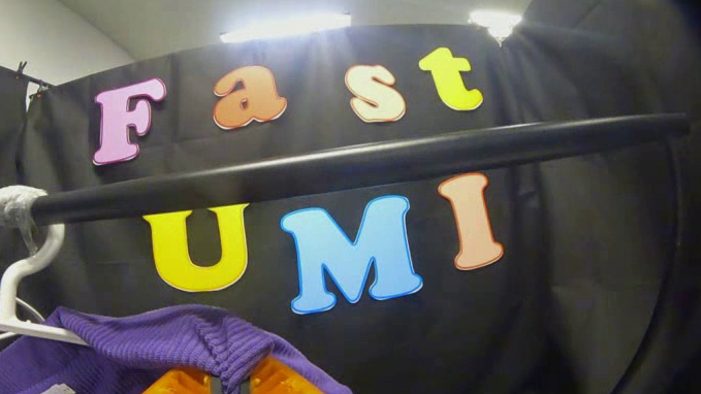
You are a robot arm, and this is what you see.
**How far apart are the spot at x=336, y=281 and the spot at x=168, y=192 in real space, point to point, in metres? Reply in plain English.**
0.77 m

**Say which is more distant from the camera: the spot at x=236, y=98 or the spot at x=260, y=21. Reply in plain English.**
The spot at x=260, y=21 is farther.

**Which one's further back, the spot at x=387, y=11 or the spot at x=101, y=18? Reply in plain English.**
The spot at x=387, y=11 is further.

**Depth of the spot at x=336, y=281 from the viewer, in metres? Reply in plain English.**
Depth: 0.84 m.

